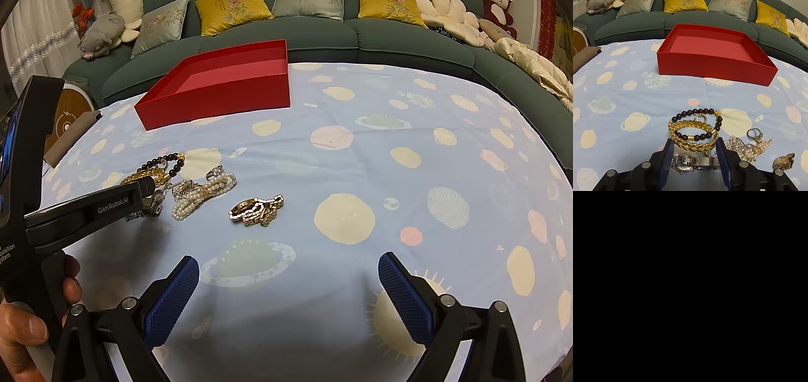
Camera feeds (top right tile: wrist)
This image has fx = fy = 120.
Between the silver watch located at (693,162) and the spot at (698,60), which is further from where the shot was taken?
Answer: spot at (698,60)
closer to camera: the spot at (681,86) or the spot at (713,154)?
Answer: spot at (713,154)
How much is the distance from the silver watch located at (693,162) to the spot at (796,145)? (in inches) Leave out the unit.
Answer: 7.1
